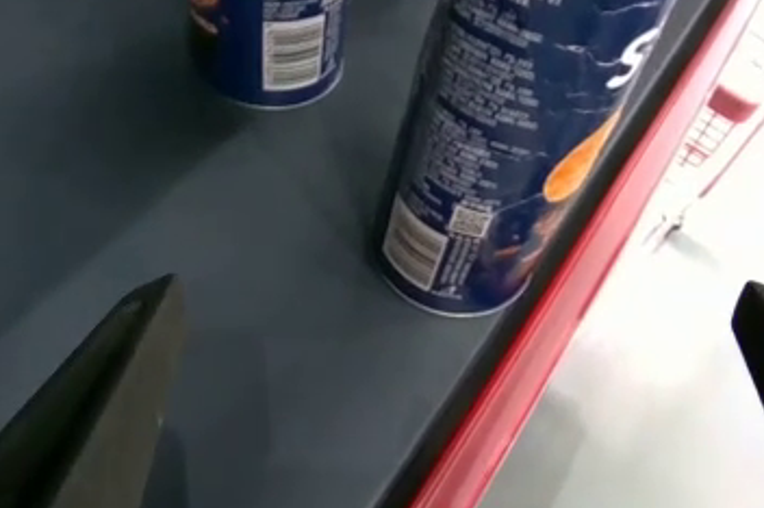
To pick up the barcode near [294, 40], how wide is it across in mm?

around 24 mm

